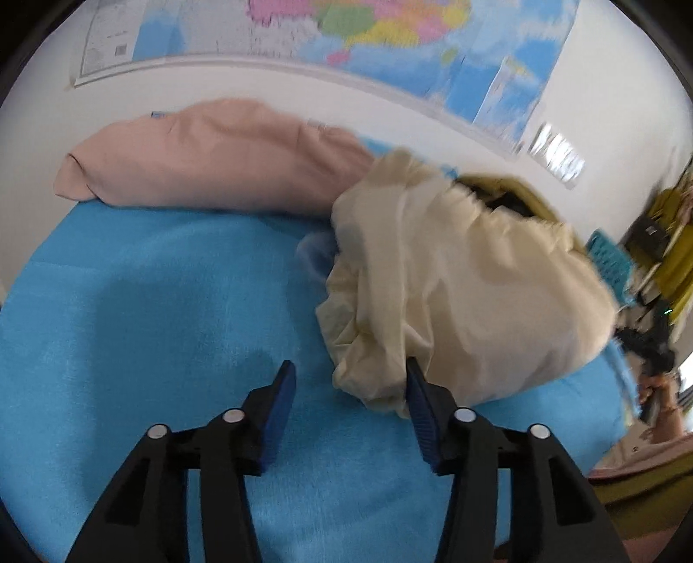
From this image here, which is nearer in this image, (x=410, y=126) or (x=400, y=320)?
(x=400, y=320)

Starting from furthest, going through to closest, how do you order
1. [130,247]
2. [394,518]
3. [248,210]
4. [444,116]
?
[444,116] → [248,210] → [130,247] → [394,518]

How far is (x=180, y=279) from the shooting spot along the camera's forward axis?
153mm

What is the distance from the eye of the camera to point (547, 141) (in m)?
0.415

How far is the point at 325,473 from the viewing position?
113 millimetres

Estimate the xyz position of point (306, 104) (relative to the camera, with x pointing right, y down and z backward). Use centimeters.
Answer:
(-6.8, -31.4, -34.6)

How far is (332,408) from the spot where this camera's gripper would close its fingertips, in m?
0.027

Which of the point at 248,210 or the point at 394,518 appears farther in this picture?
the point at 248,210

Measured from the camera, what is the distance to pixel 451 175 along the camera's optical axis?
0.471 meters

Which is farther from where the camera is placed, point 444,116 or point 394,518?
point 444,116

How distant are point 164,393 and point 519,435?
156 millimetres

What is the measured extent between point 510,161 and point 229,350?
25.33 inches

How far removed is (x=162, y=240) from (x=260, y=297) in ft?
0.326

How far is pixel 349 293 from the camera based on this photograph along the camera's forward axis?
154 mm

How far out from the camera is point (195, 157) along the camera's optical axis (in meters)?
0.196

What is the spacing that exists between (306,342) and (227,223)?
0.125 m

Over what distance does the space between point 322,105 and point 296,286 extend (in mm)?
352

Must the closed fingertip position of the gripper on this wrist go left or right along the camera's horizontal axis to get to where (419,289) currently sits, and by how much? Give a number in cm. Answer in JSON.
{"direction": "right", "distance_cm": 3.7}

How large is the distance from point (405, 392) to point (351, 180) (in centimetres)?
23.2

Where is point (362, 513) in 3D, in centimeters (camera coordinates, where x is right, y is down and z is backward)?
(0.7, 11.0, -10.3)

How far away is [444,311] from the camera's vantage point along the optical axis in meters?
0.132

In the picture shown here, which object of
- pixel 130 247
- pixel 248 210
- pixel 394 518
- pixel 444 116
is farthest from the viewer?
pixel 444 116

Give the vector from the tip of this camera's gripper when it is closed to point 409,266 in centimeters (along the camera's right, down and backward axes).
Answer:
(3.3, -5.1, -0.9)

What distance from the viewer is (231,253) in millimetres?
182

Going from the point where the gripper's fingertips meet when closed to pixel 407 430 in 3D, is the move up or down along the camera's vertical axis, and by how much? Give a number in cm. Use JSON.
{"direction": "down", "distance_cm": 4.3}

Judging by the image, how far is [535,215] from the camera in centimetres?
38.7

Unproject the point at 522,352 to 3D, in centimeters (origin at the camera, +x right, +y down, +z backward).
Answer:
(10.2, 3.3, -13.0)
